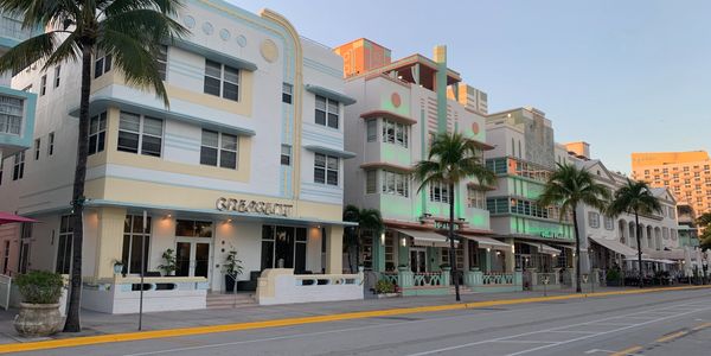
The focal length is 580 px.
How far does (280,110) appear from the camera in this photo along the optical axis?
28.1 metres

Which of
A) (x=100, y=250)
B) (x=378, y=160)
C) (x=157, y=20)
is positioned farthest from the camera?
(x=378, y=160)

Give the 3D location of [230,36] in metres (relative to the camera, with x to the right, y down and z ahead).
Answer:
(-5.64, -6.39, 26.17)

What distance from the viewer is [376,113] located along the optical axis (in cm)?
3328

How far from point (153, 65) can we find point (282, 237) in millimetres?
14062

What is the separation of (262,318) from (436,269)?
20168mm

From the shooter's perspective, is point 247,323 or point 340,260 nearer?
point 247,323

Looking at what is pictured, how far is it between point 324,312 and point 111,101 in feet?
36.6

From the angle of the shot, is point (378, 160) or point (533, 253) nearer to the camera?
point (378, 160)

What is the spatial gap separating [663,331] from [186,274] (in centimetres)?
1773

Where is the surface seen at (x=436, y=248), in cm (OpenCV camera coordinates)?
(531, 462, 3797)

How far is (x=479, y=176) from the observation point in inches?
1161

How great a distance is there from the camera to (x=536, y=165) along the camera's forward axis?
4784 centimetres

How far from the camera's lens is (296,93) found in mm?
28938

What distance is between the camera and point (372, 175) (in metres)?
33.9

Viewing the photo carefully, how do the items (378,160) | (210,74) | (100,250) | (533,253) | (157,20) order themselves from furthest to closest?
(533,253)
(378,160)
(210,74)
(100,250)
(157,20)

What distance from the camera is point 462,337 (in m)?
14.4

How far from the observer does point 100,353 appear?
40.0ft

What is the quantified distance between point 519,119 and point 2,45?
3753 centimetres

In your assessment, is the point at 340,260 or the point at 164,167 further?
the point at 340,260

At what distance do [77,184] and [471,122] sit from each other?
98.4 feet

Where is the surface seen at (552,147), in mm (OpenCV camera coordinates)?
(17358, -2658, 51031)

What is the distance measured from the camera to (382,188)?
33.3m
